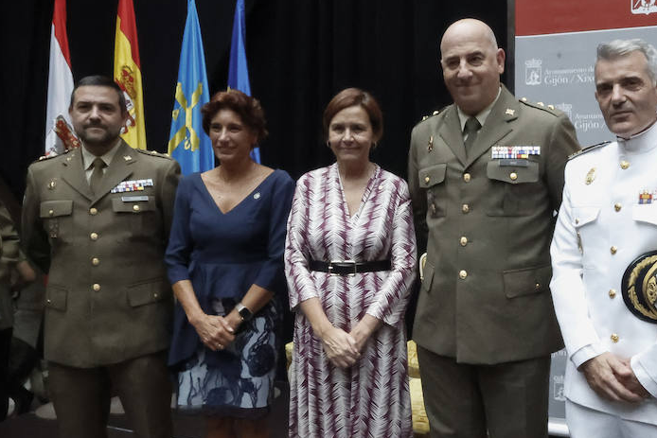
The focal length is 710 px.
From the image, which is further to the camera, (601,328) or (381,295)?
(381,295)

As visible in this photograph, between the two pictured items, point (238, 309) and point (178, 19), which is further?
point (178, 19)

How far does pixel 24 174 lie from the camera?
4.64m

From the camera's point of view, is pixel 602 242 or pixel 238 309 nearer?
pixel 602 242

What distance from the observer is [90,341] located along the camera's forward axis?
7.96 feet

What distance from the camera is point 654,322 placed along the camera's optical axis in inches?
61.9

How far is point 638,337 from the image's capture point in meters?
1.59

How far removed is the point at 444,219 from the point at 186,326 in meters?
0.97

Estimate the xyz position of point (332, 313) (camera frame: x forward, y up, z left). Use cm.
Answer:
(213, -29, -2)

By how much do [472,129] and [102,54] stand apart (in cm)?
371

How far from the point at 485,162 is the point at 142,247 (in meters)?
1.22

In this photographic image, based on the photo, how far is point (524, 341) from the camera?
1872mm

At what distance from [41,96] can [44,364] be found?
68.2 inches

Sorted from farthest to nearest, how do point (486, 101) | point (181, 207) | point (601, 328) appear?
point (181, 207) → point (486, 101) → point (601, 328)

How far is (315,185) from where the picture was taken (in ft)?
7.38

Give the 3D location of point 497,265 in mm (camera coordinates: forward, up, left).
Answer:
(1916, -129, -469)

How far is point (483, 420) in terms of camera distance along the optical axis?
2043 mm

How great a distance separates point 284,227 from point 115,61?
8.55ft

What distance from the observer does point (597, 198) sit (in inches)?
66.5

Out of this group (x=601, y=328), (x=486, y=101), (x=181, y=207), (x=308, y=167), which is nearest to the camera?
(x=601, y=328)

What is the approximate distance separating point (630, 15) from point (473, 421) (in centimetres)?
218

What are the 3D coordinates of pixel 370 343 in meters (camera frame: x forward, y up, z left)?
(2.12, -0.38, -0.13)

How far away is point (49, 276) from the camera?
256 centimetres
